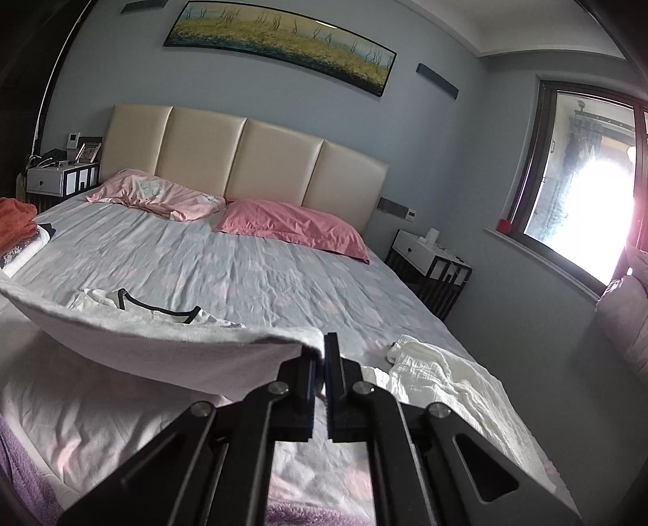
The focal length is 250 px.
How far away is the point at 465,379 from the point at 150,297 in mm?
781

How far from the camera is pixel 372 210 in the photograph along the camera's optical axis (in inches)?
62.52

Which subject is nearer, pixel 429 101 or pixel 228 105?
pixel 228 105

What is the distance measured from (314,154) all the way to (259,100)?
484 mm

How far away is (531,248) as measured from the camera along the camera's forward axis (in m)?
1.133

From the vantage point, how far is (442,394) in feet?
1.382

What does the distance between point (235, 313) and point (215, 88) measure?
1.358m

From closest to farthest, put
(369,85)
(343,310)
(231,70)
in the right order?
(343,310) < (231,70) < (369,85)

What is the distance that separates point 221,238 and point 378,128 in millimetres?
1221

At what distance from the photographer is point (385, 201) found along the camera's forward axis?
1.672 metres

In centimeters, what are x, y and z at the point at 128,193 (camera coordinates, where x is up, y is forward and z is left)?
(38.7, 89.5, 93.4)

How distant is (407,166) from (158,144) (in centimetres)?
163.6

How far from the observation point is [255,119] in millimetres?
1223

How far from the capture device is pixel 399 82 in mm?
1267

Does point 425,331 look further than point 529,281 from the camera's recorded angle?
No

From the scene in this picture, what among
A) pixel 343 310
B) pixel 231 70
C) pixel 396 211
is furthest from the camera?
pixel 396 211

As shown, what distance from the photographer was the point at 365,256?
3.848ft

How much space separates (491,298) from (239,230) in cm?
151.3

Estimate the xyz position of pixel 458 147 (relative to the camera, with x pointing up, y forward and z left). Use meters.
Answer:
(1.001, 1.573, -1.095)

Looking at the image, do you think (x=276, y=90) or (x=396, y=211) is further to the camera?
(x=396, y=211)

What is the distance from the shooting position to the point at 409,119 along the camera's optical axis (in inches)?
55.54

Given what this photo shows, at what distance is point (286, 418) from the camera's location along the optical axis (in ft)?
0.221

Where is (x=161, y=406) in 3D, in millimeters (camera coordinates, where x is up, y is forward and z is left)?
(-184, 251, 218)
